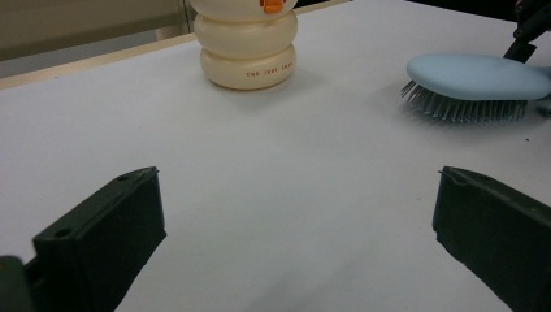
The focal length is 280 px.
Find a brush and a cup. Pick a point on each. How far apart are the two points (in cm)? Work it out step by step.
Brush: pixel (478, 77), depth ≈ 23.2 cm
Cup: pixel (247, 44), depth ≈ 25.5 cm
Gap in the image plane ≈ 19.7 cm
Depth gap = 25.5 - 23.2 = 2.3 cm
Straight-line distance = √(gap in the image plane² + depth gap²) = √(19.7² + 2.3²) = 19.8 cm
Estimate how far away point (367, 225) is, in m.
0.168
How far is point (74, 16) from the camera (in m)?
1.352
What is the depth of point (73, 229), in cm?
5.8
